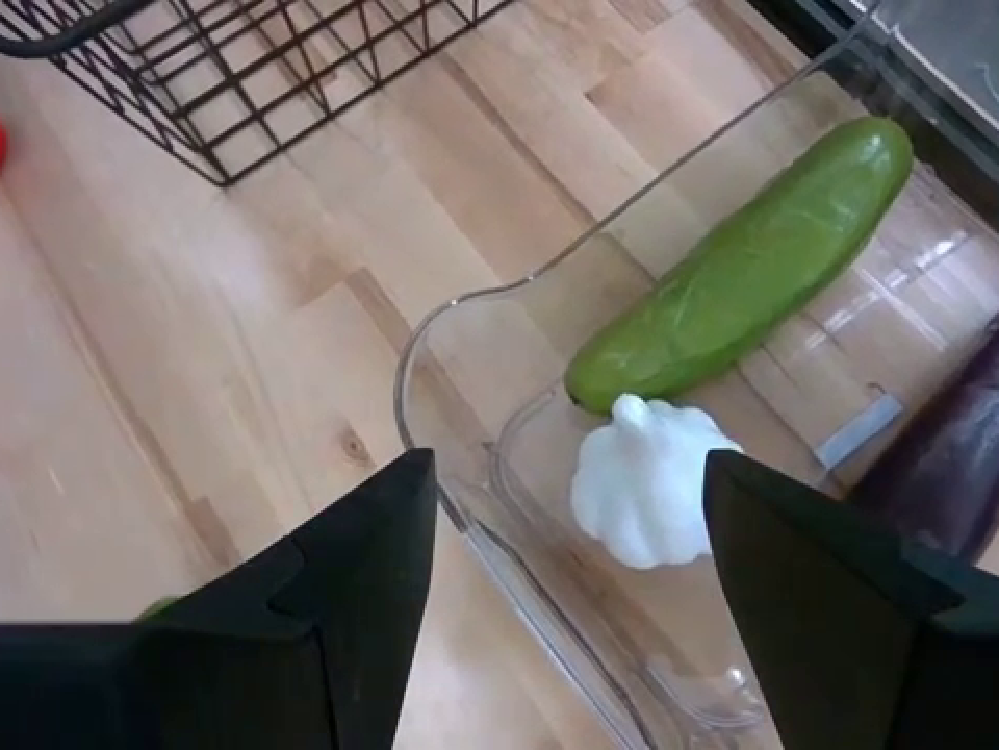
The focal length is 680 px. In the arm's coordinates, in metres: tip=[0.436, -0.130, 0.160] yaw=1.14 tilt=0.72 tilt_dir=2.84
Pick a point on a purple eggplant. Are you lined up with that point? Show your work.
Purple eggplant: pixel (962, 407)
Going straight down, the gripper lands at: (596, 564)
Offset right in the picture ≈ 0.128 m
Offset up in the picture ≈ 0.049 m
Picture right, in the arm's axes = (cos(yaw), sin(yaw)) = (cos(1.14), sin(1.14)) = (0.418, 0.909)
Picture up, in the arm's axes = (-sin(yaw), cos(yaw)) = (-0.909, 0.418)
Move = offset right · picture right + offset up · picture up = 0.128 · (0.418, 0.909) + 0.049 · (-0.909, 0.418) = (0.009, 0.137) m
Goal = tip + move = (0.436, -0.130) + (0.009, 0.137) = (0.445, 0.007) m
Length of the move = √(0.009² + 0.137²) = 0.137 m
Lined up (within 0.02 m)? 0.137 ≥ 0.02, so no
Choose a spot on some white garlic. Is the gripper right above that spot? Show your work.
White garlic: pixel (648, 480)
Going straight down, the gripper lands at: (596, 564)
Offset right in the picture ≈ 0.018 m
Offset up in the picture ≈ 0.021 m
Picture right, in the arm's axes = (cos(yaw), sin(yaw)) = (cos(1.14), sin(1.14)) = (0.418, 0.909)
Picture up, in the arm's axes = (-sin(yaw), cos(yaw)) = (-0.909, 0.418)
Move = offset right · picture right + offset up · picture up = 0.018 · (0.418, 0.909) + 0.021 · (-0.909, 0.418) = (-0.012, 0.025) m
Goal = tip + move = (0.436, -0.130) + (-0.012, 0.025) = (0.424, -0.105) m
Length of the move = √((-0.012)² + 0.025²) = 0.028 m
Lined up (within 0.02 m)? 0.028 ≥ 0.02, so no
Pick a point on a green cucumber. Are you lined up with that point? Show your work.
Green cucumber: pixel (746, 263)
Going straight down, the gripper lands at: (596, 564)
Offset right in the picture ≈ 0.057 m
Offset up in the picture ≈ 0.100 m
Picture right, in the arm's axes = (cos(yaw), sin(yaw)) = (cos(1.14), sin(1.14)) = (0.418, 0.909)
Picture up, in the arm's axes = (-sin(yaw), cos(yaw)) = (-0.909, 0.418)
Move = offset right · picture right + offset up · picture up = 0.057 · (0.418, 0.909) + 0.100 · (-0.909, 0.418) = (-0.067, 0.094) m
Goal = tip + move = (0.436, -0.130) + (-0.067, 0.094) = (0.369, -0.036) m
Length of the move = √((-0.067)² + 0.094²) = 0.115 m
Lined up (within 0.02 m)? 0.115 ≥ 0.02, so no
